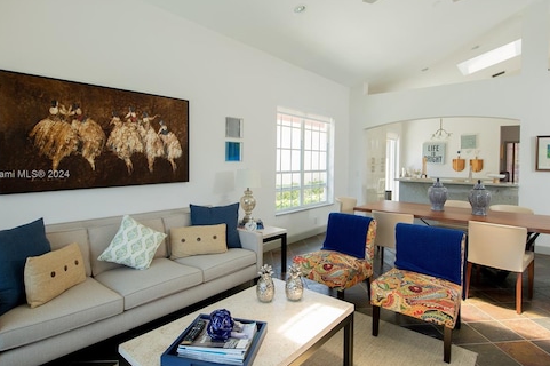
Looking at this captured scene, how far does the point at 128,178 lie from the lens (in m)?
3.22

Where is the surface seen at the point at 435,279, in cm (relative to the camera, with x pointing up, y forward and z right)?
(-78, 252, 130)

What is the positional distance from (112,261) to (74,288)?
42 cm

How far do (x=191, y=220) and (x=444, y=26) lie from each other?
490 cm

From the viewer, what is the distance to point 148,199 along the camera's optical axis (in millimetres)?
3440

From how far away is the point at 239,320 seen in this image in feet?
6.03

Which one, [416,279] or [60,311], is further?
[416,279]

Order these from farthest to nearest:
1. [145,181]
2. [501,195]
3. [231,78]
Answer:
[501,195], [231,78], [145,181]

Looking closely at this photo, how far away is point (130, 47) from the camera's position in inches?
127

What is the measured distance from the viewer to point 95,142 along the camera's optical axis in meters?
2.97

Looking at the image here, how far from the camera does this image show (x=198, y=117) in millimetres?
3873

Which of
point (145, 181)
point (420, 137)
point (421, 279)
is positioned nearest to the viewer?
point (421, 279)

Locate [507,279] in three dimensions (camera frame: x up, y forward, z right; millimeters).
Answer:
(-1156, 3715, 2793)

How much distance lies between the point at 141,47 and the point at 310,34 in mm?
2294

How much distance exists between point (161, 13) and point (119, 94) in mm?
1060

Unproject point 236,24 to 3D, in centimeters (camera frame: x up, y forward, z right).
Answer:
(195, 387, -47)

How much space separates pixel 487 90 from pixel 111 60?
18.1 feet

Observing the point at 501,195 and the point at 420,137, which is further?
the point at 420,137

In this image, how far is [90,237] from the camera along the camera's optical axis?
279 cm

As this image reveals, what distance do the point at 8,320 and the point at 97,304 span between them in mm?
443

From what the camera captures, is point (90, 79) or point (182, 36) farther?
point (182, 36)

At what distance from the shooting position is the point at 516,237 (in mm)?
2806

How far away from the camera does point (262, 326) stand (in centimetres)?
179
